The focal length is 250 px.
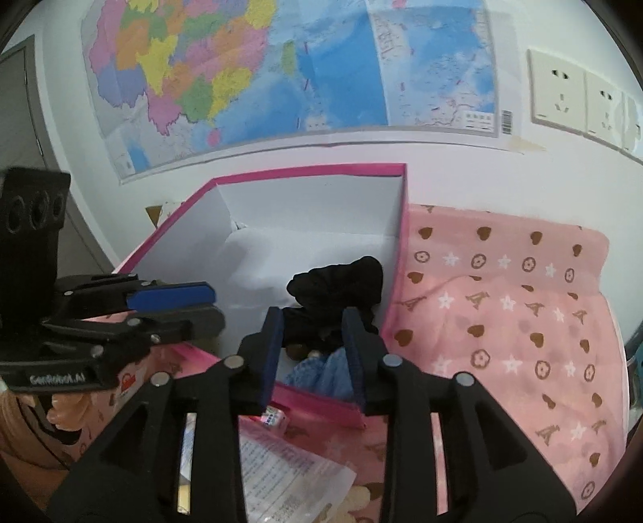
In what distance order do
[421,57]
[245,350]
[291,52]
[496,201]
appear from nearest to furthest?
[245,350]
[421,57]
[291,52]
[496,201]

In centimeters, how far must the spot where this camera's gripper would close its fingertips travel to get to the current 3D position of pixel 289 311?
11.2

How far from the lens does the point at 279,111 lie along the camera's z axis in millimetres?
282

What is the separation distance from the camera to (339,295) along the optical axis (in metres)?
0.230

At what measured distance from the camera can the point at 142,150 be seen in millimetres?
440

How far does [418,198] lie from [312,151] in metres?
0.150

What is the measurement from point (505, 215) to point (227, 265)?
38.7cm

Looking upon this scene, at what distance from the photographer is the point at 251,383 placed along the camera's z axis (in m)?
0.082

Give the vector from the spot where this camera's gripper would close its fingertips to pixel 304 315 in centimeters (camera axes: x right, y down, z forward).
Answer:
(-0.9, 2.1, 10.1)

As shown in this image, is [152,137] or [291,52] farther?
[152,137]

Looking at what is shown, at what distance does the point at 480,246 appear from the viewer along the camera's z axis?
25.3 cm

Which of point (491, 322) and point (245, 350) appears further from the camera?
point (491, 322)

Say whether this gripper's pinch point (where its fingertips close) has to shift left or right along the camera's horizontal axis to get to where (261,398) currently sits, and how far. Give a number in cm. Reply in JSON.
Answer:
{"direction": "left", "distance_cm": 1.9}

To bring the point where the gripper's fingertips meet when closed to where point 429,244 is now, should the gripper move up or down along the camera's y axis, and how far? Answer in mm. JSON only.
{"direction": "up", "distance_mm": 48}

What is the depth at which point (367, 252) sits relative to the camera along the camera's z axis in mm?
310

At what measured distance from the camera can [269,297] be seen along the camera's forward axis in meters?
0.296

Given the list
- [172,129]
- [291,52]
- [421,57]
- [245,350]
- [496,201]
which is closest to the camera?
[245,350]

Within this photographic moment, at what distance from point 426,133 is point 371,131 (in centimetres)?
6.5

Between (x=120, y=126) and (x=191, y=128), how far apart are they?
29.9 cm

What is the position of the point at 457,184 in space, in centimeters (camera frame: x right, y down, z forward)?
(17.6, -8.4, 25.6)

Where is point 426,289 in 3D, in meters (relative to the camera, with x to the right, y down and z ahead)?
(0.122, 0.038, 0.246)

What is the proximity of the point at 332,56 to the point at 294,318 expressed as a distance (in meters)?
0.281

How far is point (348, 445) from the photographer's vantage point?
0.151 meters

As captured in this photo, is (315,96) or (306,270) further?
(306,270)

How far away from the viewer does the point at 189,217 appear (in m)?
0.322

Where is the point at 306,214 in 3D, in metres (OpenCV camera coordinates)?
(-0.009, -0.055, 0.346)

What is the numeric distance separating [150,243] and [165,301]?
16.9cm
